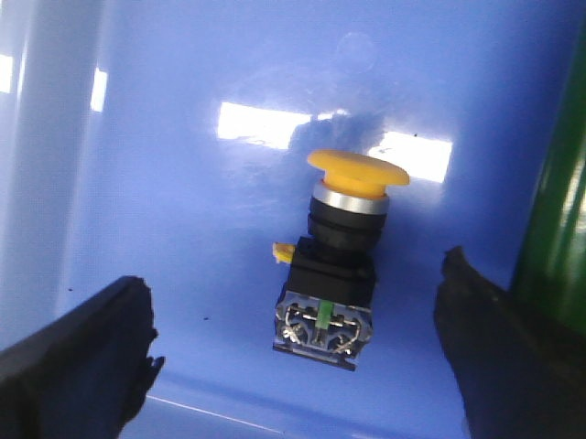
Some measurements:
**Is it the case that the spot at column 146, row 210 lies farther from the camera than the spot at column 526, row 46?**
yes

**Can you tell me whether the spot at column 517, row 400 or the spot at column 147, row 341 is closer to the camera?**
spot at column 517, row 400

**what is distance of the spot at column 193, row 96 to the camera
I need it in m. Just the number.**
0.196

